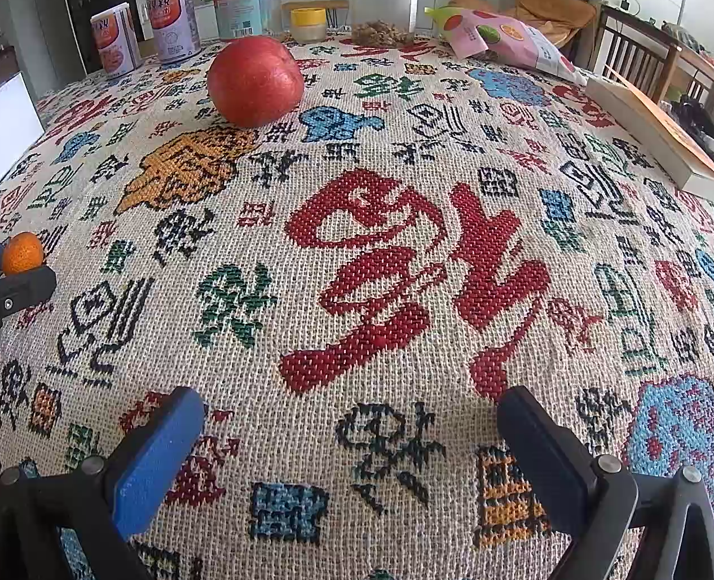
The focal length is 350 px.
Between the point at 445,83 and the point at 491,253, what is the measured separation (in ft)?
0.710

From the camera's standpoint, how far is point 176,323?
12.7cm

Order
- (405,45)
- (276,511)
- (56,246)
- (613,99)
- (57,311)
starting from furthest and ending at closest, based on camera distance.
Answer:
(405,45) → (613,99) → (56,246) → (57,311) → (276,511)

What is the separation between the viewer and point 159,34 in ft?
1.035

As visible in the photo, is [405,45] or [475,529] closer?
[475,529]

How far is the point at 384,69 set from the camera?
29.2cm

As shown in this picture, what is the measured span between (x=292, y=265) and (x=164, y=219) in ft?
0.273

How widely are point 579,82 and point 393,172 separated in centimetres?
37.5

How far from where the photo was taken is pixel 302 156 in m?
0.182

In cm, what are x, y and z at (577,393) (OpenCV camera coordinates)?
(8.5, 3.9, 11.0)

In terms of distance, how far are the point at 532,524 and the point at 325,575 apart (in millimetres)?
67

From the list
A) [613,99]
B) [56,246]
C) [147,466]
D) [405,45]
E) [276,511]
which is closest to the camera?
[147,466]

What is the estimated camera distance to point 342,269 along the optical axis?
14.3 cm

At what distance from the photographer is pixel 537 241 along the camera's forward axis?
0.510 feet

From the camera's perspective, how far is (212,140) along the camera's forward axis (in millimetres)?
209

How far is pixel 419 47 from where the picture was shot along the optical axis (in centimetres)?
34.9

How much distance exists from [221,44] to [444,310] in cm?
51.7

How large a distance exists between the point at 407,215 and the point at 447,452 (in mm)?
108

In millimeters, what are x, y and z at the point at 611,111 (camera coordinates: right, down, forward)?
(298, -207, 285)

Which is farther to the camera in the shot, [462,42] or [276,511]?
[462,42]

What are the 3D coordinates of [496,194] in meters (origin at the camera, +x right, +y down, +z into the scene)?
(0.077, -0.052, 0.175)

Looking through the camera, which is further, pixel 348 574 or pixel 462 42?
pixel 462 42

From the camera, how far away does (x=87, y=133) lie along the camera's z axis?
245mm
